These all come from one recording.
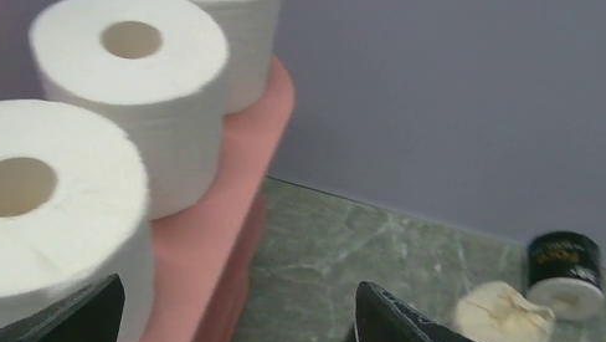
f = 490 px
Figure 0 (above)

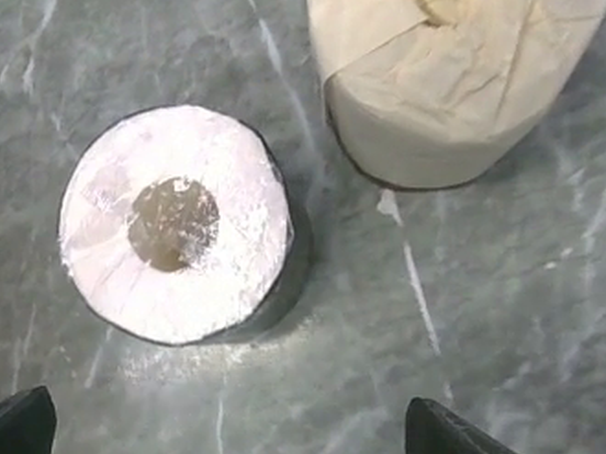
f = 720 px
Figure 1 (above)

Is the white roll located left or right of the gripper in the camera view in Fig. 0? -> left
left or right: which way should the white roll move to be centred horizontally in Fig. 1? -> right
